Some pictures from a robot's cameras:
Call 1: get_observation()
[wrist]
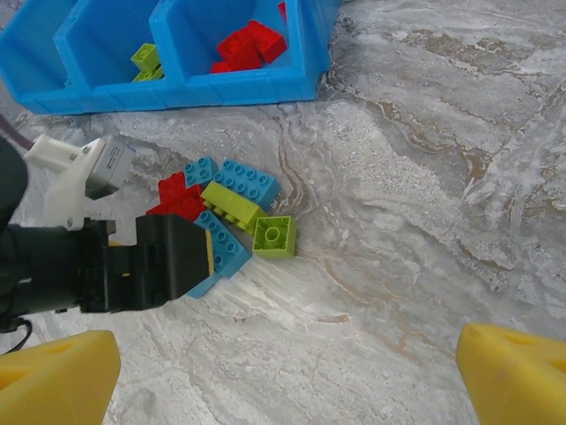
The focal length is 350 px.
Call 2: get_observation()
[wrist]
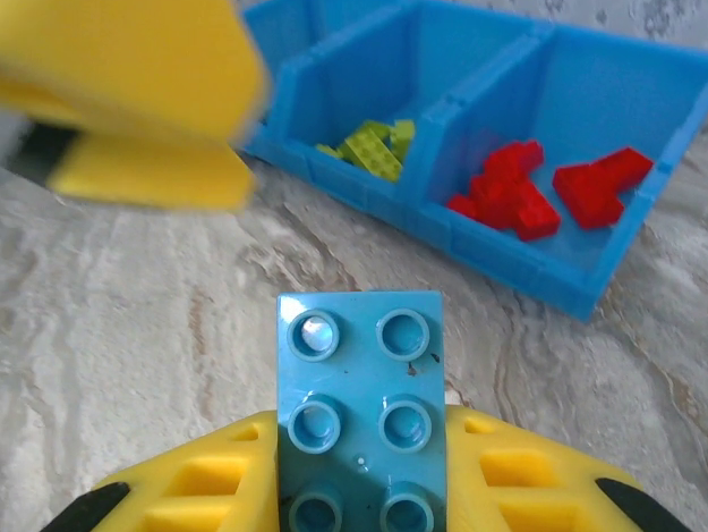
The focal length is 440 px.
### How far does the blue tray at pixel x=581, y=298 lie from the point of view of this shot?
The scene depth at the blue tray at pixel x=581, y=298 is 29.1cm.

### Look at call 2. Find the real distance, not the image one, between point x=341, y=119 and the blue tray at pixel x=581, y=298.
A straight line from point x=341, y=119 to the blue tray at pixel x=581, y=298 would be 29.5cm long.

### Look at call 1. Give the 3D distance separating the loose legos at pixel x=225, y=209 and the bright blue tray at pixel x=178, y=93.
Measured point to point, the loose legos at pixel x=225, y=209 and the bright blue tray at pixel x=178, y=93 are 16.6cm apart.

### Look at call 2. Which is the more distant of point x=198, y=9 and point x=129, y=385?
Measured from the camera, the farther of point x=198, y=9 and point x=129, y=385 is point x=129, y=385.

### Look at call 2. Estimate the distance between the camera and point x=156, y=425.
Along the camera's viewing axis, point x=156, y=425 is 30.5cm out.

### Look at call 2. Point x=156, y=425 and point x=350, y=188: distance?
Point x=156, y=425 and point x=350, y=188 are 23.7cm apart.

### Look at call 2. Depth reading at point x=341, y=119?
Seen from the camera, point x=341, y=119 lies at a depth of 46.3cm.

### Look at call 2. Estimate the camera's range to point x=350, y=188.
The z-distance from the camera to point x=350, y=188 is 38.7cm.

